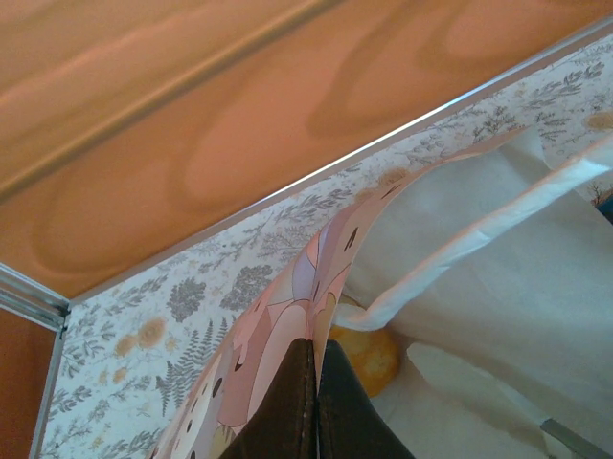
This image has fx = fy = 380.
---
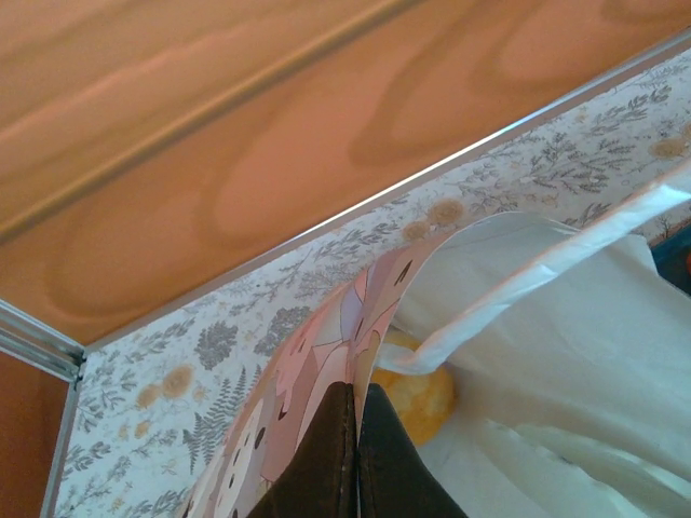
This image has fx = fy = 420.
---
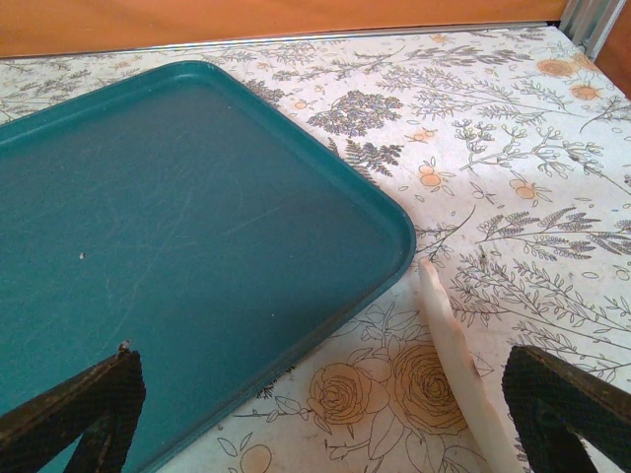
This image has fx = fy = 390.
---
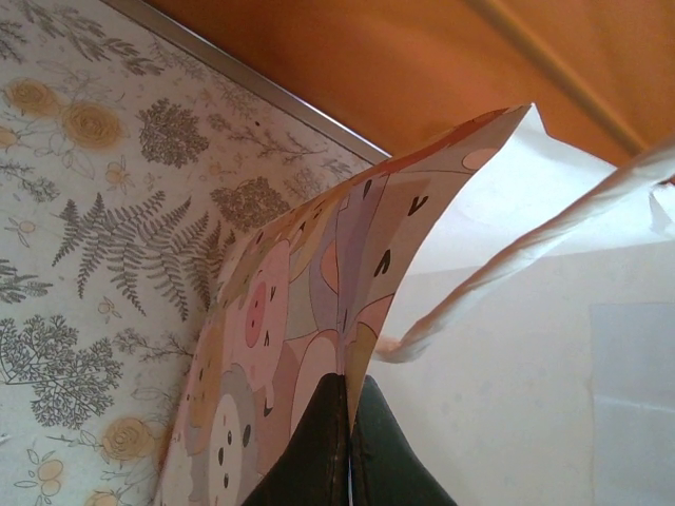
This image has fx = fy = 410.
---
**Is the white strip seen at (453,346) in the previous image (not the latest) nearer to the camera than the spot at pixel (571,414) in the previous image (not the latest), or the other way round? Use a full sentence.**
Out of the spot at pixel (571,414) in the previous image (not the latest) and the white strip seen at (453,346) in the previous image (not the latest), closest to the camera is the spot at pixel (571,414) in the previous image (not the latest).

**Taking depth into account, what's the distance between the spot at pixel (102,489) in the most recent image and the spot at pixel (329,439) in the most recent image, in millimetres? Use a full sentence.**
As the crow flies, the spot at pixel (102,489) in the most recent image to the spot at pixel (329,439) in the most recent image is 278 mm.

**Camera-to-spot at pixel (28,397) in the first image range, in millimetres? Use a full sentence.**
The spot at pixel (28,397) in the first image has a depth from the camera of 511 mm.

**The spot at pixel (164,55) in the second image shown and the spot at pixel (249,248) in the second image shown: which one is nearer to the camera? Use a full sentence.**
Of the spot at pixel (164,55) in the second image shown and the spot at pixel (249,248) in the second image shown, nearest the camera position is the spot at pixel (164,55) in the second image shown.

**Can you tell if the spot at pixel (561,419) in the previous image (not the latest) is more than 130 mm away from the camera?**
No

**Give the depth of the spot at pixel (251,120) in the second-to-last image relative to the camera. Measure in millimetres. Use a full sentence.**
The spot at pixel (251,120) in the second-to-last image is at a depth of 280 mm.

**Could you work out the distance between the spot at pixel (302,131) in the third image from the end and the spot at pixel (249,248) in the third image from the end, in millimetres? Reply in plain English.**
Straight-line distance, the spot at pixel (302,131) in the third image from the end to the spot at pixel (249,248) in the third image from the end: 180 mm.

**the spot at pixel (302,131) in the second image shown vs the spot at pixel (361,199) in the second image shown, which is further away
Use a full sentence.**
Between the spot at pixel (302,131) in the second image shown and the spot at pixel (361,199) in the second image shown, the more distant from the lens is the spot at pixel (361,199) in the second image shown.

